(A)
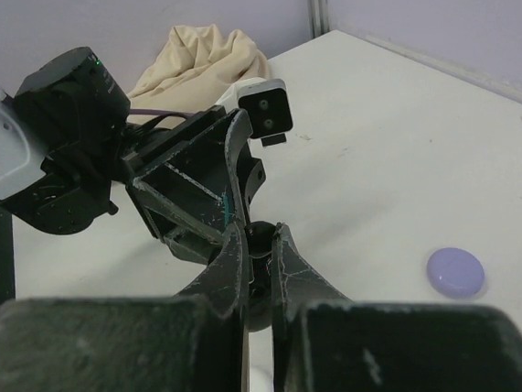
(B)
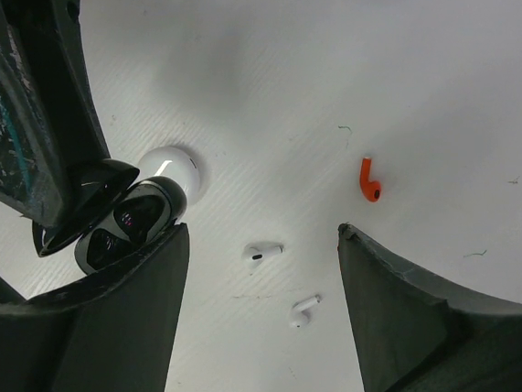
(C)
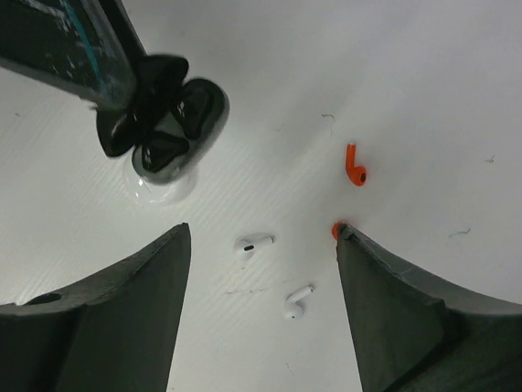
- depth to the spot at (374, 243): 12 cm
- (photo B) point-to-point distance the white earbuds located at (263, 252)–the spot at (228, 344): 9 cm
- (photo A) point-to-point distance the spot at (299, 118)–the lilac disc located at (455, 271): 33 cm
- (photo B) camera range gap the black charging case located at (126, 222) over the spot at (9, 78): 2 cm
